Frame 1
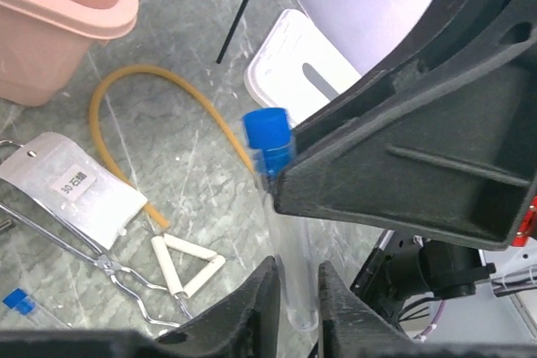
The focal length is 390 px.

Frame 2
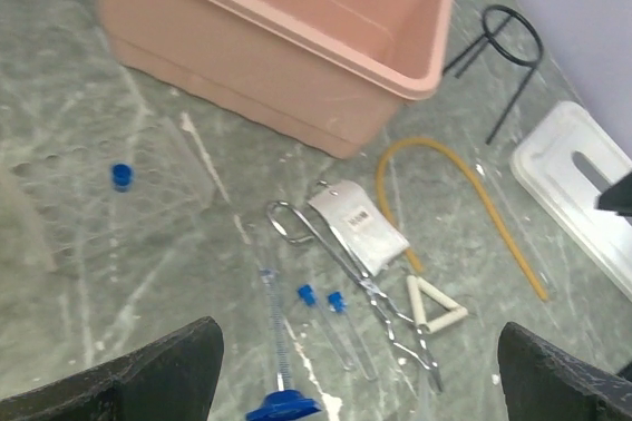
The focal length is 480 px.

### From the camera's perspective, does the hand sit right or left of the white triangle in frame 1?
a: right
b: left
a

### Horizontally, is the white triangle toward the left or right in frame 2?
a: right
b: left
a

